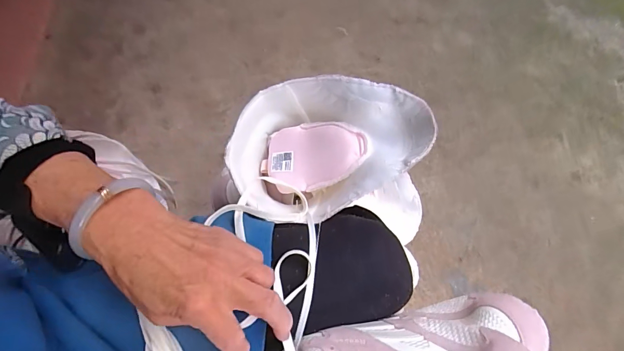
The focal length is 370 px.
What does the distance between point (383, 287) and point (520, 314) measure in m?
0.118

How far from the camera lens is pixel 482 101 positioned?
1.006 m

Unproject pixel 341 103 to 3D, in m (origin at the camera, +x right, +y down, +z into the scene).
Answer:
(0.032, -0.078, 0.396)

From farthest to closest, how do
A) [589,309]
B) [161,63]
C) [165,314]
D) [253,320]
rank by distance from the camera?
1. [161,63]
2. [589,309]
3. [253,320]
4. [165,314]

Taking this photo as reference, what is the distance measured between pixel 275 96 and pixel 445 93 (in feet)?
2.363

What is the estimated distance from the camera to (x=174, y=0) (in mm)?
1136

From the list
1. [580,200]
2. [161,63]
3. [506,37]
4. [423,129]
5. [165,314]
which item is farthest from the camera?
[506,37]

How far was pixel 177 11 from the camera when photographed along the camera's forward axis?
114.3 cm

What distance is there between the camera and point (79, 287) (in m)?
0.303

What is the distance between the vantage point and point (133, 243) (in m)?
0.253

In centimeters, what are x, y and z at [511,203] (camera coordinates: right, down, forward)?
(45.3, 6.4, 83.6)

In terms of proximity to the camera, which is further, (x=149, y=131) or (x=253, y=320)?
(x=149, y=131)

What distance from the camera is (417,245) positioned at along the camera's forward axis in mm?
770

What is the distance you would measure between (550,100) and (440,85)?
30.7 cm

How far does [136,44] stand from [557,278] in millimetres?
1209

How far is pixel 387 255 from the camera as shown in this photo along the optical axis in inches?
13.09

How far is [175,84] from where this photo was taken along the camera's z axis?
97.7 cm

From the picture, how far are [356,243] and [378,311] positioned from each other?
6.5cm

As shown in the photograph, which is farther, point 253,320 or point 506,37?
point 506,37

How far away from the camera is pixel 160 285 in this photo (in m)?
0.247

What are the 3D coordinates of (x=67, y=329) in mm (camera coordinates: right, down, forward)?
(-190, 120, 286)

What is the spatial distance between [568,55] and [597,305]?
0.829m

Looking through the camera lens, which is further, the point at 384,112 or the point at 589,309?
the point at 589,309
